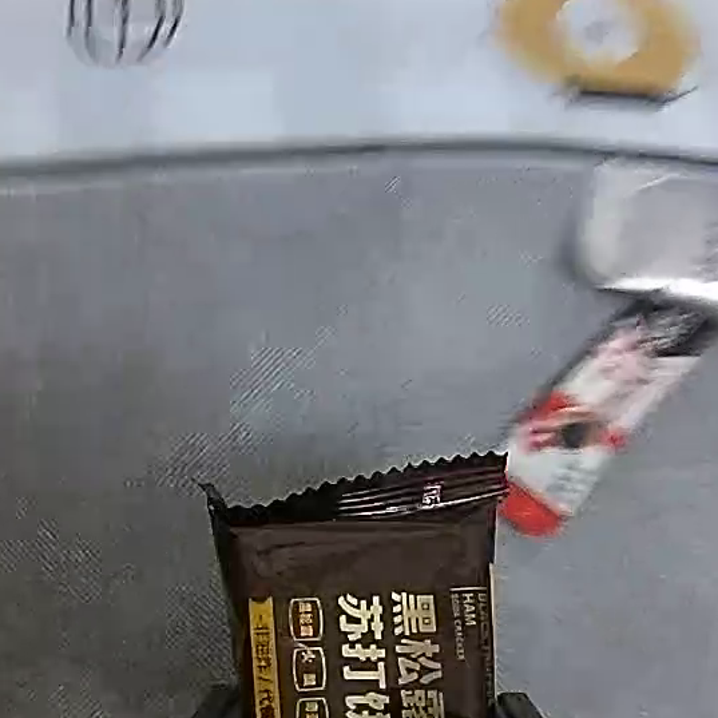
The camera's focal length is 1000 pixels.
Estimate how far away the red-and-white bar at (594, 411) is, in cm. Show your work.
Physical span ≈ 2.2 cm
Opposite edges: (554, 379), (627, 438)
Span in the image = √((627 - 554)² + (438 - 379)²) = 94 px
Depth = focal length × physical span / span in the image = 1000 × 2.2 / 94 = 23.4 cm
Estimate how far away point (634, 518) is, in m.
0.22
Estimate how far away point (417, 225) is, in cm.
24.0
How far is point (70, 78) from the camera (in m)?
0.24
